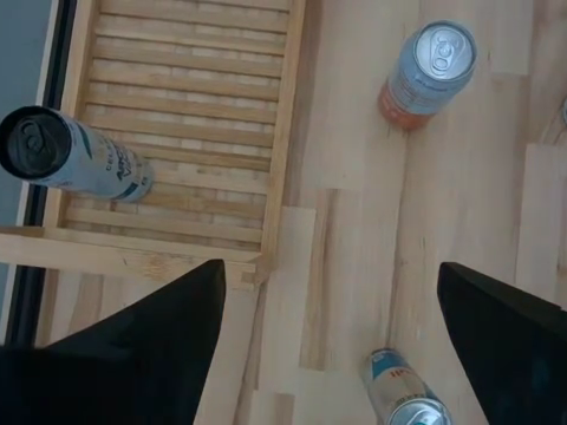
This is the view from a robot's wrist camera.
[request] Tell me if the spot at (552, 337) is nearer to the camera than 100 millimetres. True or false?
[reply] True.
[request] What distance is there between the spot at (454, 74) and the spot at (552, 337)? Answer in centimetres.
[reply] 29.6 centimetres.
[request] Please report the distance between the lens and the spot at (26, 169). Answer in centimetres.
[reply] 28.4 centimetres.
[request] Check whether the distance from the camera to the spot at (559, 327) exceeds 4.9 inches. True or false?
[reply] False.
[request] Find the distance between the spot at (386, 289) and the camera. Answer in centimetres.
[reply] 41.7 centimetres.
